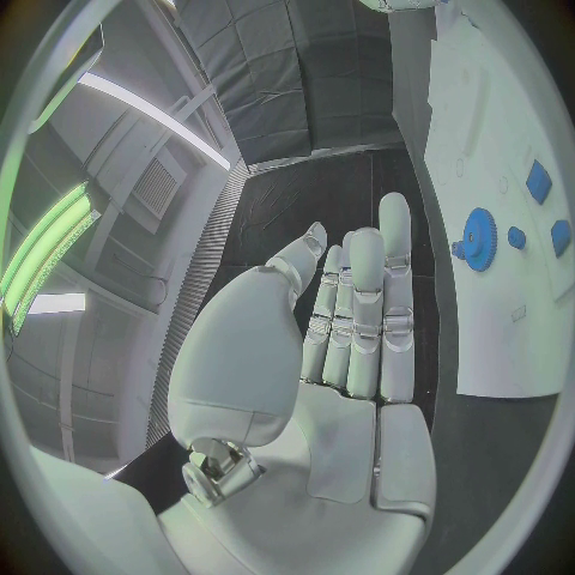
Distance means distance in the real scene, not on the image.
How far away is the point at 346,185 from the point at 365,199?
0.566 ft

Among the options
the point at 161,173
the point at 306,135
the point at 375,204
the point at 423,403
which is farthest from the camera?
the point at 161,173

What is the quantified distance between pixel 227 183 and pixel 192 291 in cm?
113.1

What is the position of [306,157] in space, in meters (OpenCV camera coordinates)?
(0.135, -0.925, 1.255)

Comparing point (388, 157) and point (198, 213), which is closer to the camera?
point (388, 157)

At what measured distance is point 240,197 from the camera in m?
1.456

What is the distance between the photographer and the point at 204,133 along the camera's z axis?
2102 millimetres

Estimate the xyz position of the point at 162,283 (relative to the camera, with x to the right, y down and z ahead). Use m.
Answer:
(-1.387, -0.047, 1.438)

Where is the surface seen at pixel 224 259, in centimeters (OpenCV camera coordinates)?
(-51.8, -18.5, 120.7)

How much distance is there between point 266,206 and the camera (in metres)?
1.221

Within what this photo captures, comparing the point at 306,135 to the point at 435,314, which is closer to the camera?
the point at 435,314

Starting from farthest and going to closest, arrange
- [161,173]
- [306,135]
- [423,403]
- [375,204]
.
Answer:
[161,173] > [306,135] > [375,204] > [423,403]

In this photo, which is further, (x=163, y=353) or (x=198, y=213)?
(x=198, y=213)

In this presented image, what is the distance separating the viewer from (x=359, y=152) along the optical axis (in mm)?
1025

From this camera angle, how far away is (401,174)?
32.54 inches

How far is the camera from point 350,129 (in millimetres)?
954

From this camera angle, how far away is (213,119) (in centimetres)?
215.8

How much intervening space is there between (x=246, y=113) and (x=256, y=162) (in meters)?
0.392

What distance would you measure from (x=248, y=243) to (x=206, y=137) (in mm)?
2376

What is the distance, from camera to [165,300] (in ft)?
4.476

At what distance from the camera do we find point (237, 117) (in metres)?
1.041

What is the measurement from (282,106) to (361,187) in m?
0.776

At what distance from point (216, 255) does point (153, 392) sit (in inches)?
47.54
